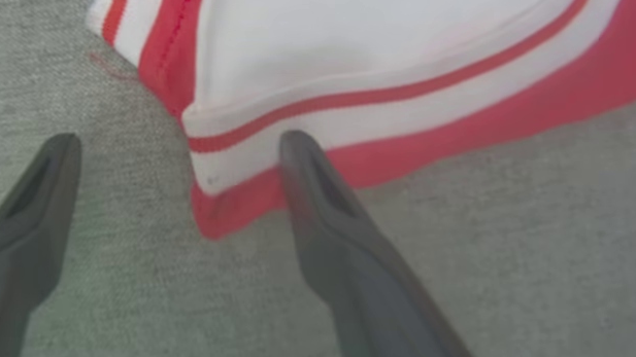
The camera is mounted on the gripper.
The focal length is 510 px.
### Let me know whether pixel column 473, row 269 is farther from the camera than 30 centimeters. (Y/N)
N

